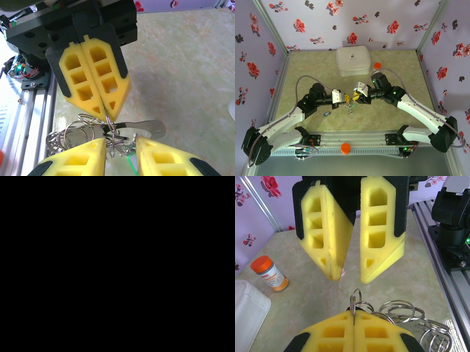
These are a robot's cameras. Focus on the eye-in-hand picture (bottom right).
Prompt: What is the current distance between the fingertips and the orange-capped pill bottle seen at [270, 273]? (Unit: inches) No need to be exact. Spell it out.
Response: fifteen inches

